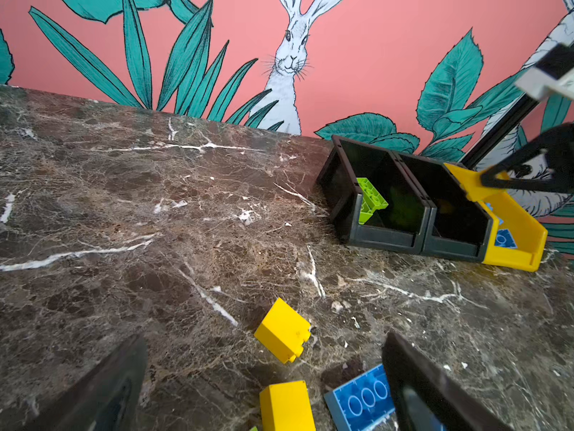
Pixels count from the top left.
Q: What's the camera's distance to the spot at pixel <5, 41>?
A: Roughly 32.6 centimetres from the viewpoint.
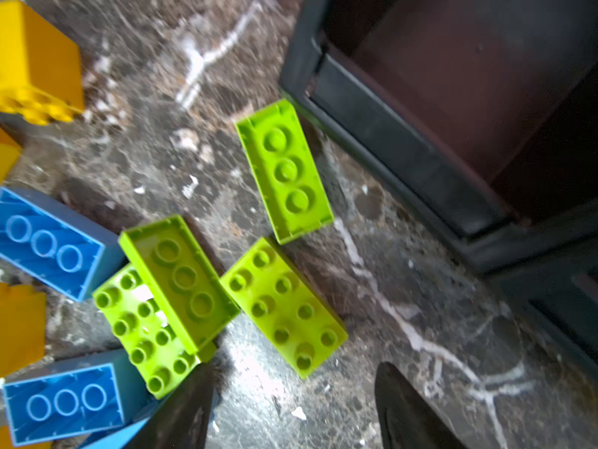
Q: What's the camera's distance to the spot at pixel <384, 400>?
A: Roughly 8.0 centimetres from the viewpoint.
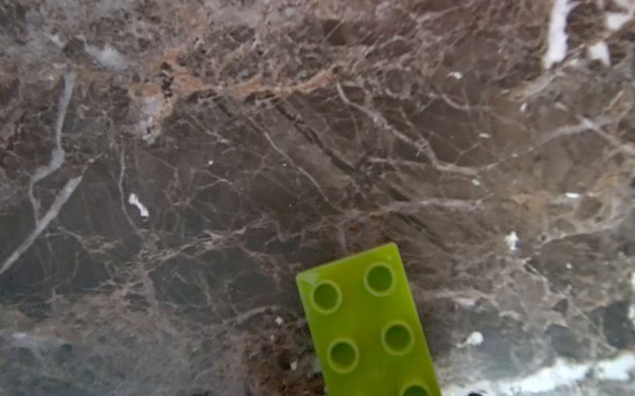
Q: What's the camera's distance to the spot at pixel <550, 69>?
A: Roughly 11.2 centimetres from the viewpoint.
